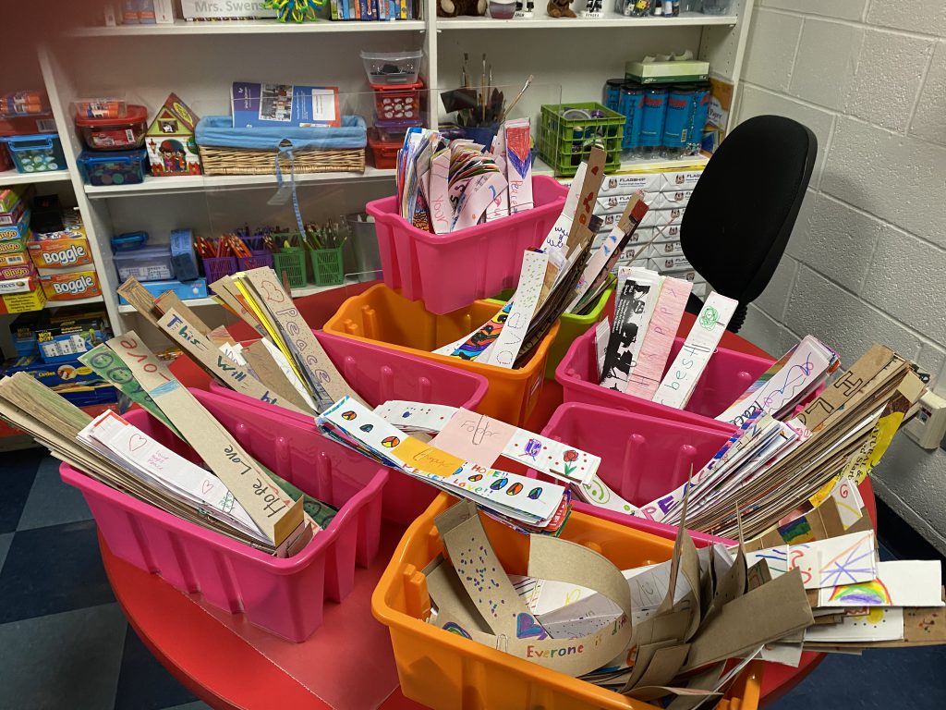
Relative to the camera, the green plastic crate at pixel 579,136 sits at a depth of 1.87 metres.
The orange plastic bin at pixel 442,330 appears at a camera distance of 1.24 metres.
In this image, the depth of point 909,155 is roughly 1.55 metres.
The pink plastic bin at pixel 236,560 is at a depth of 0.88 metres.
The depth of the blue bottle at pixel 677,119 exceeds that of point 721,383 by 0.84 metres.
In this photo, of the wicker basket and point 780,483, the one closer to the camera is point 780,483.
